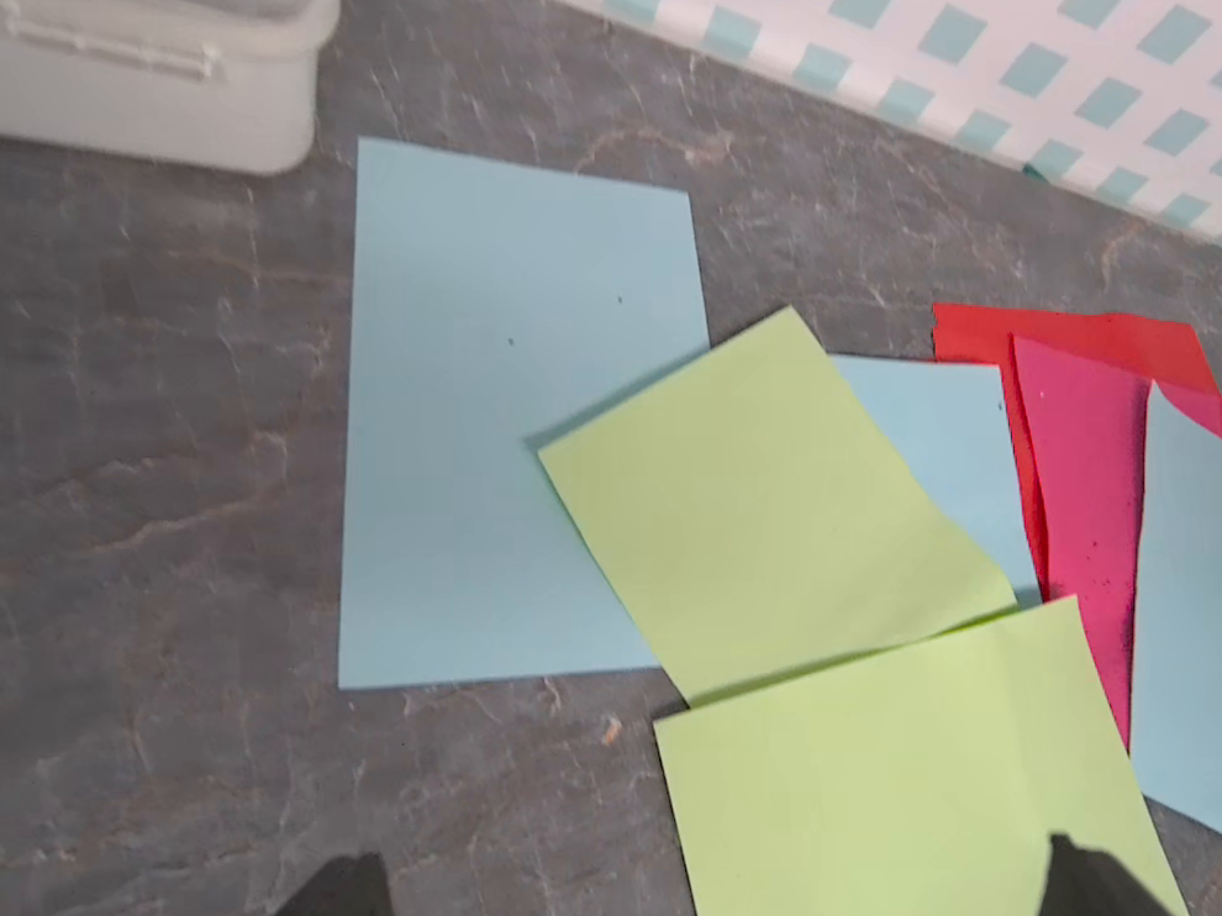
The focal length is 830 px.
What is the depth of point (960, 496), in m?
0.386
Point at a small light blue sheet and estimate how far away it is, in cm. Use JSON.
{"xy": [933, 406], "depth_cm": 39.9}
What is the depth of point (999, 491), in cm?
39.7
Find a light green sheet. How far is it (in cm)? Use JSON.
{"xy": [877, 786], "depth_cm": 31.3}
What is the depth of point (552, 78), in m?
0.397
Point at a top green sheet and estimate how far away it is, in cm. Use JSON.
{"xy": [778, 549], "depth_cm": 33.8}
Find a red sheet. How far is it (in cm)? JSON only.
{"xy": [1155, 349], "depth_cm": 49.5}
